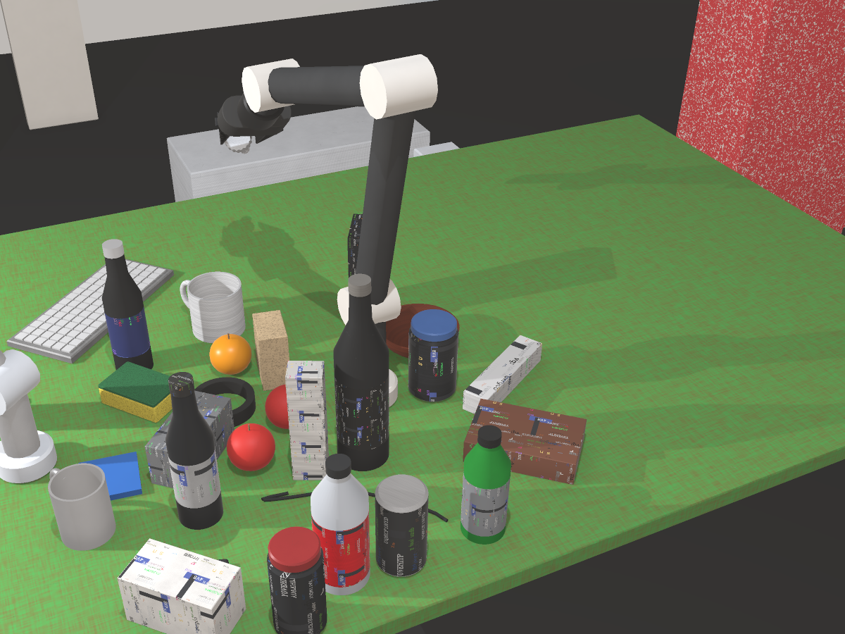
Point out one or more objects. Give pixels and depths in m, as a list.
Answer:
- keyboard (82, 315): 1.686 m
- box (182, 591): 1.119 m

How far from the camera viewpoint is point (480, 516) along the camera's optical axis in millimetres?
1260

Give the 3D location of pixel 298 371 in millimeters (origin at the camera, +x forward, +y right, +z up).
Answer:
(1289, -164, -72)

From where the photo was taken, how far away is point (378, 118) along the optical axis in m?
1.174

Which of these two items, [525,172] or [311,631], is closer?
[311,631]

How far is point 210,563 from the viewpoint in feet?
3.784

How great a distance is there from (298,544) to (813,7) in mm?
2643

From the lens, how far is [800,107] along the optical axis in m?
3.223

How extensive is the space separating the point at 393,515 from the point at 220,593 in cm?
22.0

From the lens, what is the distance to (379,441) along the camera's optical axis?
1.380 metres

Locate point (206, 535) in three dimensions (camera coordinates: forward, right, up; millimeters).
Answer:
(1291, -287, -291)

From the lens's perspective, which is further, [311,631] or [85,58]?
[85,58]

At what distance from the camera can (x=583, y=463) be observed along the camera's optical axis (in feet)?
4.666

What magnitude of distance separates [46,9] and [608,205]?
3.098m

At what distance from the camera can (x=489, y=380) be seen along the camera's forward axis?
1.520 meters

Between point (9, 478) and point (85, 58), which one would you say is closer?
point (9, 478)

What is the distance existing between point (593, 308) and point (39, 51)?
339.2 cm

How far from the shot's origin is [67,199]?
12.669 ft
